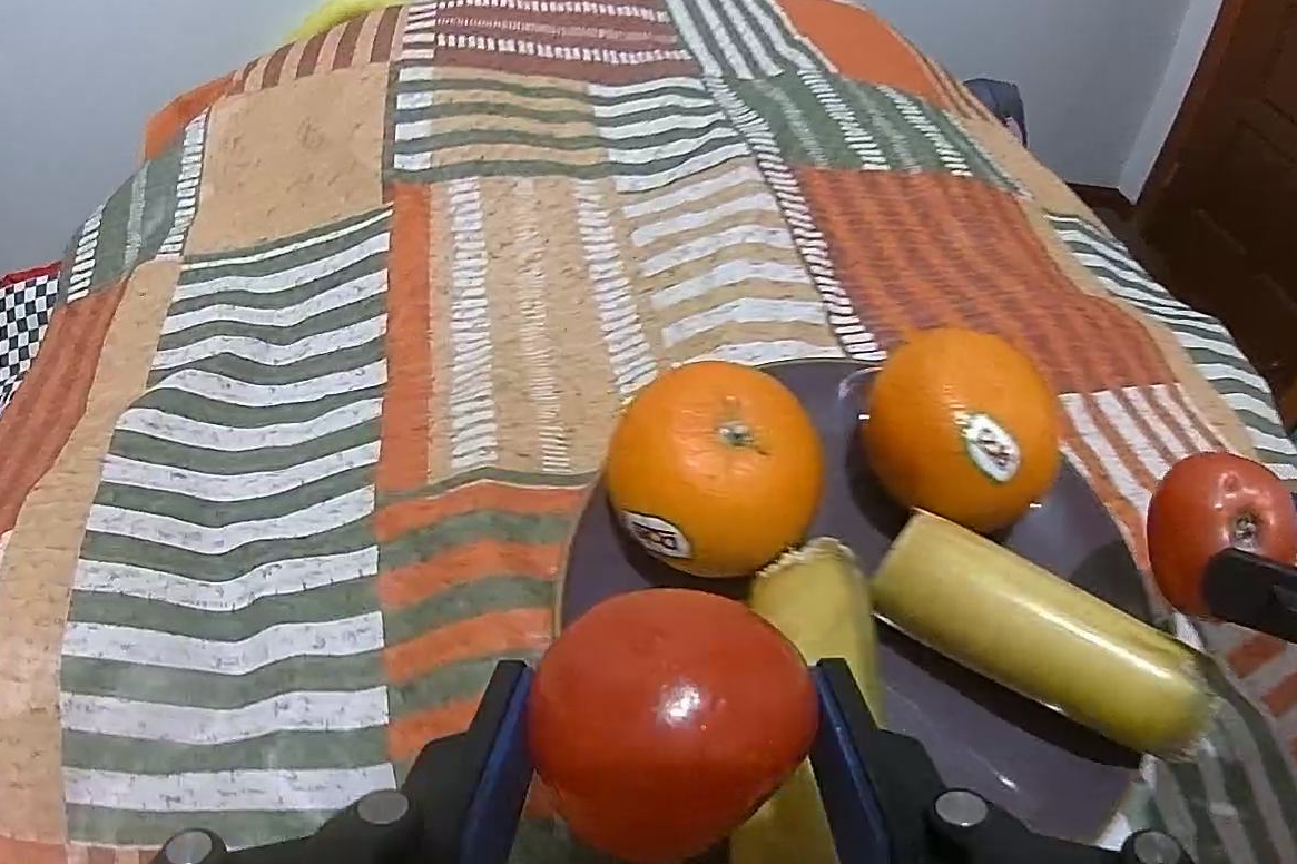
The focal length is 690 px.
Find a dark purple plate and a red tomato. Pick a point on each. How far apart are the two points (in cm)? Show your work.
Dark purple plate: pixel (992, 742), depth ≈ 18.2 cm
Red tomato: pixel (670, 712), depth ≈ 9.4 cm
Difference in the image plane ≈ 10.5 cm
Depth difference = 18.2 - 9.4 = 8.8 cm
Total distance = √(difference in the image plane² + depth difference²) = √(10.5² + 8.8²) = 13.7 cm
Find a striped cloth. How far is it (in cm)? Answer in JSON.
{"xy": [281, 481], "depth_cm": 22.8}
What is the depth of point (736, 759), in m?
0.09
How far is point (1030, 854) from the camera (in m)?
0.07
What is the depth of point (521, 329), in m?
0.28
